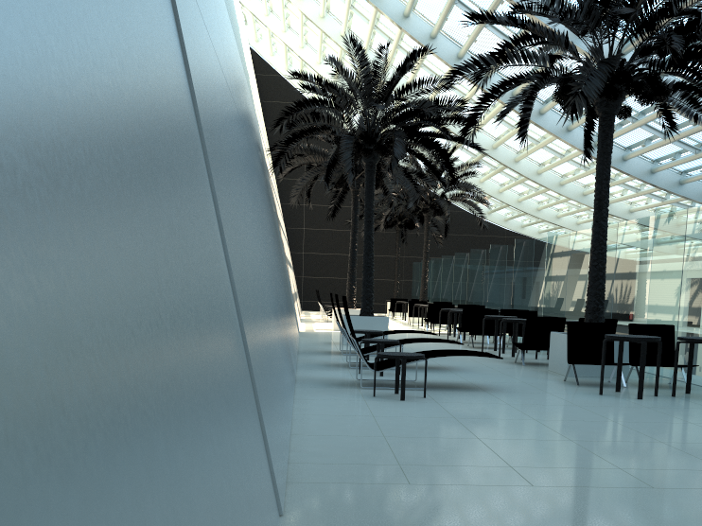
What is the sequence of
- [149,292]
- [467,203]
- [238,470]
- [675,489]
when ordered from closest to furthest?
[149,292], [238,470], [675,489], [467,203]

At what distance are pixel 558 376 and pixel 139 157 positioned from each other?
11.3 m

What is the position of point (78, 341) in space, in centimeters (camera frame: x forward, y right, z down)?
(133, -44, 13)

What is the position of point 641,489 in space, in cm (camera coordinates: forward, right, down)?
(524, 192, 148)

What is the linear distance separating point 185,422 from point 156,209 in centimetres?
65

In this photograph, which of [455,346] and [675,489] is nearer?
[675,489]

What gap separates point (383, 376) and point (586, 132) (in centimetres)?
640

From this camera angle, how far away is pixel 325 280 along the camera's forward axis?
1710 inches

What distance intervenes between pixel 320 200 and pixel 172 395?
4167cm

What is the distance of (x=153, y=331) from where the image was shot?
6.50ft

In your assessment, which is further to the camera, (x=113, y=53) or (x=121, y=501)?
(x=113, y=53)

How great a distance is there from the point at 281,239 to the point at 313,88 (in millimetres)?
6309

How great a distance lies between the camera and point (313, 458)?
5937 millimetres

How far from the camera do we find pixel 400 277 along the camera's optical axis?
43.7 meters

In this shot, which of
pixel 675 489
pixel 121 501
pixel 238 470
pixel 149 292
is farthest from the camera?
pixel 675 489

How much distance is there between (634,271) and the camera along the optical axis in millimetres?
14748

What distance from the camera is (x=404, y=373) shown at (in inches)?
366

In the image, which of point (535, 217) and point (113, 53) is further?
point (535, 217)

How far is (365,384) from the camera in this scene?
424 inches

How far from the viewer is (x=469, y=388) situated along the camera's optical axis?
10.7m

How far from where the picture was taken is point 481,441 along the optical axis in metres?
6.84

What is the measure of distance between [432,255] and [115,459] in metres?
42.7

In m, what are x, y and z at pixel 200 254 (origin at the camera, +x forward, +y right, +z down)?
(3.28, -0.59, -0.03)
